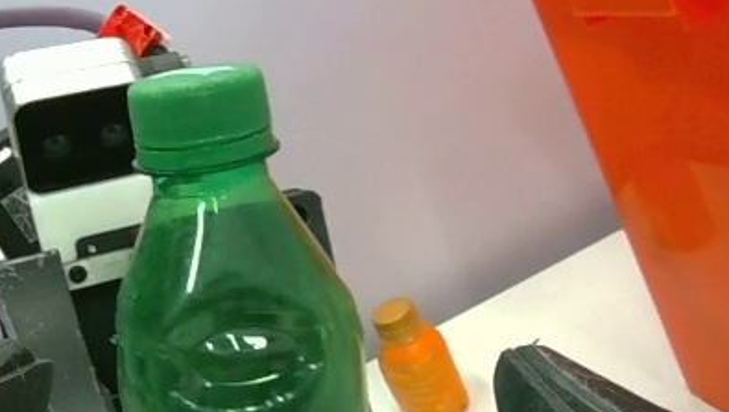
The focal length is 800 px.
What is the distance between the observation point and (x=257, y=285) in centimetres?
16.8

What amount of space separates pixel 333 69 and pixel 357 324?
2.104ft

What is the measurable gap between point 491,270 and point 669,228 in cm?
38.6

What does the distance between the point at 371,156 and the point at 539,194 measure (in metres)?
0.201

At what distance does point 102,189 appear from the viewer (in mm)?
259

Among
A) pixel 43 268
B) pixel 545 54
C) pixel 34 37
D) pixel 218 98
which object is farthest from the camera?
pixel 545 54

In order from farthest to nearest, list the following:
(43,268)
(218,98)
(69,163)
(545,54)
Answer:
(545,54) → (69,163) → (43,268) → (218,98)

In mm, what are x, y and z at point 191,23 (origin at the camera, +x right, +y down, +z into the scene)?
(-165, -172, 757)

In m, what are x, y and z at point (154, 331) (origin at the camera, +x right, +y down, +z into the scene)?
(-0.045, 0.027, 0.168)

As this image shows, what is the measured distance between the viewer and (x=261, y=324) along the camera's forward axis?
0.168 m

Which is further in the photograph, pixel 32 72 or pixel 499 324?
pixel 499 324

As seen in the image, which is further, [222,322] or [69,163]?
[69,163]

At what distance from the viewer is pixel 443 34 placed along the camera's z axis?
829 millimetres

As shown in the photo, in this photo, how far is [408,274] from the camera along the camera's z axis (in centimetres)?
89.8

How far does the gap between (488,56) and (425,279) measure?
0.249 m

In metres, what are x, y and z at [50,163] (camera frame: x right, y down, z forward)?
(-0.099, -0.014, 0.246)

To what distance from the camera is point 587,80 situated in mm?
528

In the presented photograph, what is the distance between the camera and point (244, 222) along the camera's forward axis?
16.8cm

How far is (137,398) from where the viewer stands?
17.4 centimetres

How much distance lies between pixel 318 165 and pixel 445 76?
0.158 metres

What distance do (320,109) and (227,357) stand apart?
2.173 ft

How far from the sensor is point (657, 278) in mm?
597

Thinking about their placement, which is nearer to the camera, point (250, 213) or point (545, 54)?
point (250, 213)
